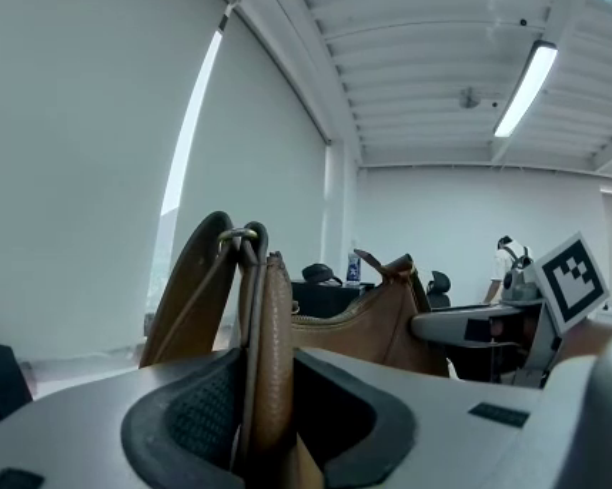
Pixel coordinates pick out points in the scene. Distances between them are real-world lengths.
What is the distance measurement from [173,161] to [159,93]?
275 millimetres

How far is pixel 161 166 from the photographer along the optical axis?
63.8 cm

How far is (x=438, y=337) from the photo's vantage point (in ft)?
0.606

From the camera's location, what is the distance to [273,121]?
134.1 centimetres

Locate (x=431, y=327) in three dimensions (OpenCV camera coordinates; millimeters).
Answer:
(120, 77, 189)

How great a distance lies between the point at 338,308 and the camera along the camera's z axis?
2.675 ft

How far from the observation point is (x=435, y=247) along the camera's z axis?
3030 mm

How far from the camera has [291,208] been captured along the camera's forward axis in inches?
64.76

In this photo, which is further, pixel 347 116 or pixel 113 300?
pixel 347 116

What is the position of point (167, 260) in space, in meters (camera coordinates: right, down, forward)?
(-0.494, 0.059, 0.670)

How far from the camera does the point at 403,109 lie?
2.283m

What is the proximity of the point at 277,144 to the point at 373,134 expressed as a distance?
2.119 metres

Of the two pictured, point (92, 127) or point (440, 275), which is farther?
point (440, 275)

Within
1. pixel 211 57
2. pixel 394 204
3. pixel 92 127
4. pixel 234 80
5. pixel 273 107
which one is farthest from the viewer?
pixel 394 204

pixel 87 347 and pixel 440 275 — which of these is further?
pixel 440 275

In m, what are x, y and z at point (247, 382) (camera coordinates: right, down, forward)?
(-0.024, 0.062, 0.084)

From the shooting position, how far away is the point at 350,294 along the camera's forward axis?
0.809m

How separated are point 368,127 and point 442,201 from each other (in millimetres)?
1561

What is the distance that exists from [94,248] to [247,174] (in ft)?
2.718

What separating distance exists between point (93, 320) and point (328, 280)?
904 mm

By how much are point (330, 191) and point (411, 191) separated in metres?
1.584

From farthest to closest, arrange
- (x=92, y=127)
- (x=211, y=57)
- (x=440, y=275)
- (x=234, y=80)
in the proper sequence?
1. (x=440, y=275)
2. (x=234, y=80)
3. (x=211, y=57)
4. (x=92, y=127)

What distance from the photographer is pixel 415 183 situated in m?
3.247
